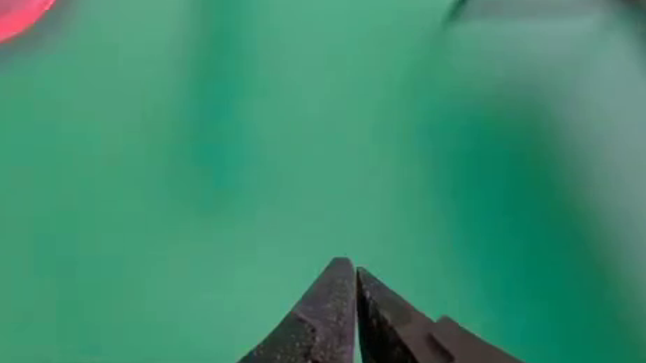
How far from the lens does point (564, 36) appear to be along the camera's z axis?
41.2 centimetres

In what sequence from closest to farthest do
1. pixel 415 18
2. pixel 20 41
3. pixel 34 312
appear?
pixel 34 312
pixel 20 41
pixel 415 18

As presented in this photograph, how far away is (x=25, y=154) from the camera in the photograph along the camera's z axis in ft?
0.839

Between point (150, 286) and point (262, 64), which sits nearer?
point (150, 286)

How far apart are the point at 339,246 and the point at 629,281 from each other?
0.672 feet

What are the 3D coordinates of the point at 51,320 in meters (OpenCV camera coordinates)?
(-0.139, 0.071, 0.221)

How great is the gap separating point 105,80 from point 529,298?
306 millimetres

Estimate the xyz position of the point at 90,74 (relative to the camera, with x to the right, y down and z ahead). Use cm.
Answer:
(-15.1, -6.9, 28.8)

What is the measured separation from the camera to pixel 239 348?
0.236 metres

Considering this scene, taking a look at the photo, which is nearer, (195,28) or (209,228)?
(209,228)

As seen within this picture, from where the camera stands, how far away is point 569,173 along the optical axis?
1.128 feet

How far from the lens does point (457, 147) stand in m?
0.331

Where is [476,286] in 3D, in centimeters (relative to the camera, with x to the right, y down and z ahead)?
(9.5, 6.6, 28.4)

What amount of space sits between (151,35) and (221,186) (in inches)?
4.93

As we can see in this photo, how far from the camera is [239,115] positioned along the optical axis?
0.988 ft

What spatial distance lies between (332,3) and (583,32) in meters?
0.236

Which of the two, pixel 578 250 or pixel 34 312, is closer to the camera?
pixel 34 312

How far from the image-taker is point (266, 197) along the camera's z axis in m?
0.278

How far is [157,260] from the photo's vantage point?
246 mm

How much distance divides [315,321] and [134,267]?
0.201 metres

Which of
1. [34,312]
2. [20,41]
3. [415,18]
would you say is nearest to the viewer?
[34,312]

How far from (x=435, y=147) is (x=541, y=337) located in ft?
0.459

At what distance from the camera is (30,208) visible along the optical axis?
243 mm
